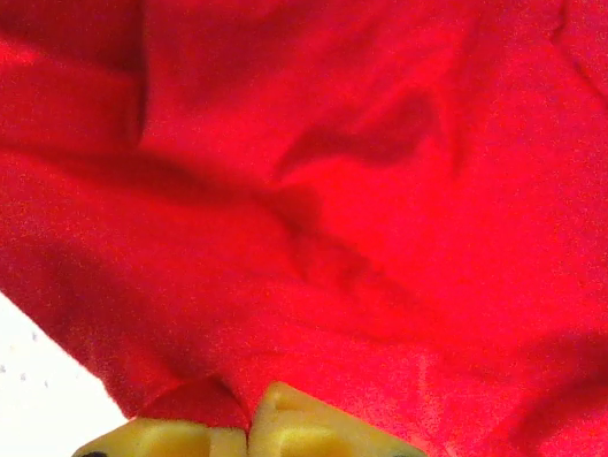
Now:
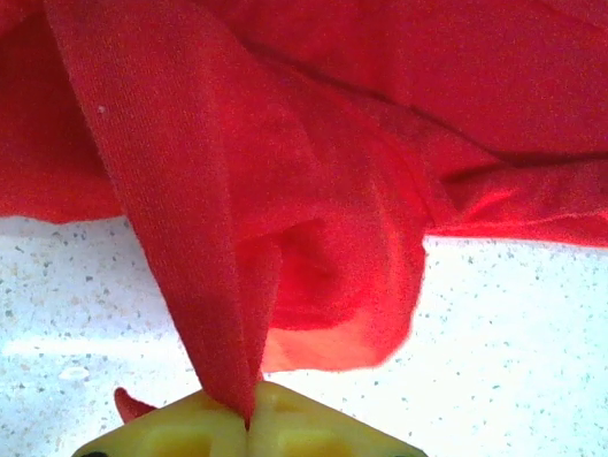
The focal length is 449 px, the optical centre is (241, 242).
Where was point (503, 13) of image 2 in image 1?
[577, 104]
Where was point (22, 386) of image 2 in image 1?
[3, 370]
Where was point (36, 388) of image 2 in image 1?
[18, 375]
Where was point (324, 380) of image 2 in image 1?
hidden
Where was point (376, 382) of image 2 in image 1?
hidden
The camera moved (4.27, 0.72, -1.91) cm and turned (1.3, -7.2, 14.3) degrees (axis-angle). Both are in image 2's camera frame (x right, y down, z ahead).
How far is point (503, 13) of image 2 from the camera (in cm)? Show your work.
Same point in image 1: (577, 104)
Lens distortion: small
Corrected for the turn = (577, 104) rotated by (-1.3, 7.2, -14.3) degrees = (620, 8)
Parallax in x = 620 - 503 = 117 px
Pixels from centre = 620 - 241 = 379 px
Depth = (focal length × move right - pixels from centre × move ahead) / parallax = (449 × 4.27 - 379 × (-1.91)) / 117 = (1917.23 - (-723.89)) / 117 = 2641.12 / 117 = 22.6 cm
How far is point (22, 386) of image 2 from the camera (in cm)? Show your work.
Same point in image 1: (3, 370)
Lens distortion: small
Corrected for the turn = (3, 370) rotated by (-1.3, 7.2, -14.3) degrees = (107, 420)
Parallax in x = 107 - 22 = 85 px
Pixels from centre = 107 - 241 = -134 px
Depth = (focal length × move right - pixels from centre × move ahead) / parallax = (449 × 4.27 - (-134) × (-1.91)) / 85 = (1917.23 - 255.94) / 85 = 1661.29 / 85 = 19.5 cm
